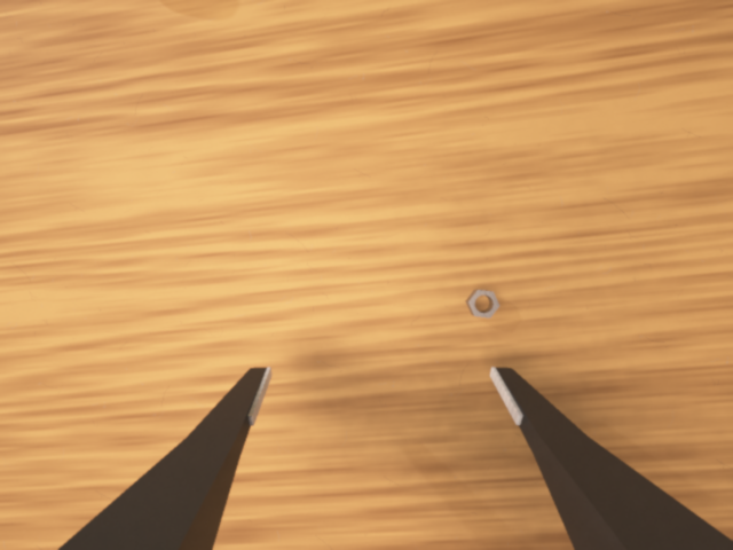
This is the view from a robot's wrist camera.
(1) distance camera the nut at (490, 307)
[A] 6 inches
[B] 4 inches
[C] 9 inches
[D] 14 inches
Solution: [A]
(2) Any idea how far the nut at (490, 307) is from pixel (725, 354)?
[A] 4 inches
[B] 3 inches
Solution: [A]
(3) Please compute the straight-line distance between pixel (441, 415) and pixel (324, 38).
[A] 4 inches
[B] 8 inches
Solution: [B]
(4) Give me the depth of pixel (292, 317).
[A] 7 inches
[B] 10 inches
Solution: [A]
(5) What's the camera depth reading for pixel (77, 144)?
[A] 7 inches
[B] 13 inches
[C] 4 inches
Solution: [A]
